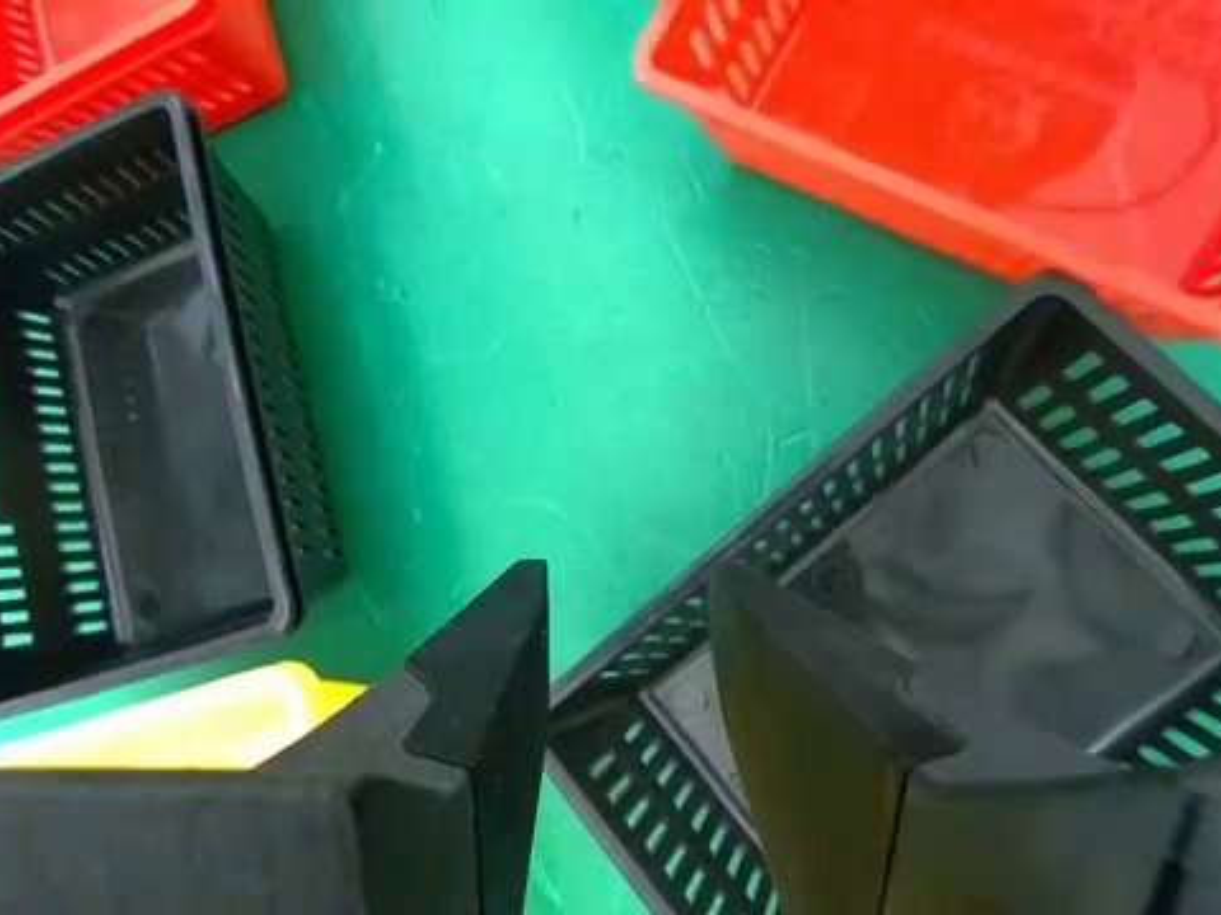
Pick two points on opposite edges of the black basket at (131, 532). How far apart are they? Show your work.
Actual span ≈ 15.0 cm
Opposite edges: (41, 153), (157, 671)
Span in the image = √((157 - 41)² + (671 - 153)²) = 531 px
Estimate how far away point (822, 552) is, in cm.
22.4
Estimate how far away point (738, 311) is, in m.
0.24
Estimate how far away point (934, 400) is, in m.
0.18
